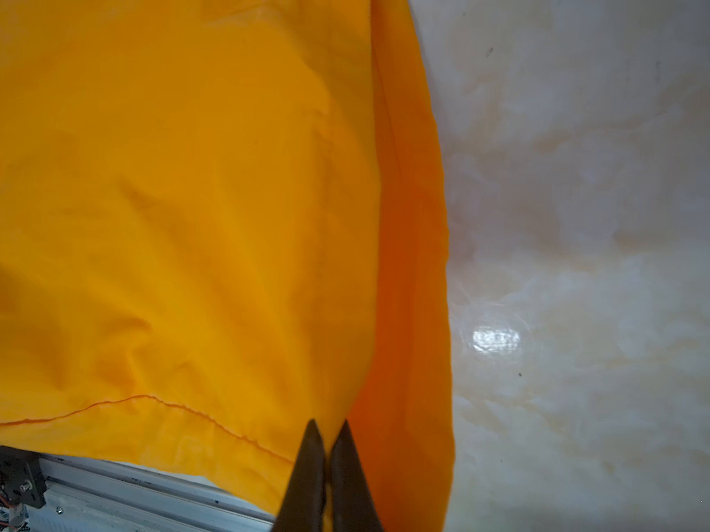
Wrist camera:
How far into the scene is the surface at column 583, row 119, counting from the camera (mm)? Answer in JSON.
Answer:
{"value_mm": 148}
If I'm looking through this camera, how far away is the surface at column 543, row 480 (mm)? Answer in JSON.
Answer:
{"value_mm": 189}
Depth of the surface at column 623, row 25 from the viewer (mm)? Answer in JSON.
Answer:
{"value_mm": 138}
